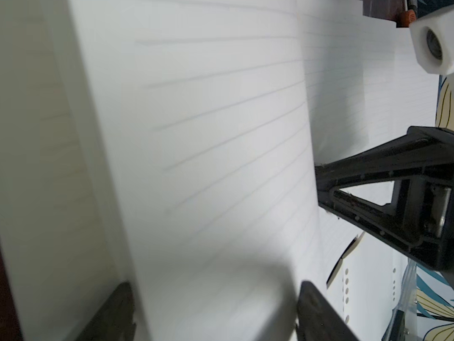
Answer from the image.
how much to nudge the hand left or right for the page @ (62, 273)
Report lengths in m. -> Estimate: 0.044 meters to the left.
